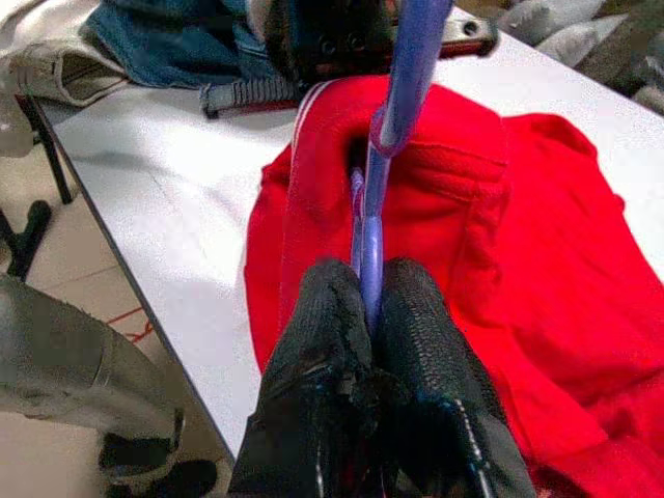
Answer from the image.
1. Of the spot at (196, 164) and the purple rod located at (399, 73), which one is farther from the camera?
That's the spot at (196, 164).
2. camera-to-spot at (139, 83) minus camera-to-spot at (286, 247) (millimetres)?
Depth difference is 261 millimeters.
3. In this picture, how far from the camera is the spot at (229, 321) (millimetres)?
Its depth is about 241 millimeters.
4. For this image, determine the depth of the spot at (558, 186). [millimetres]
It's about 365 millimeters away.
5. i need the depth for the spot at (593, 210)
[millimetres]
That's 350 millimeters.
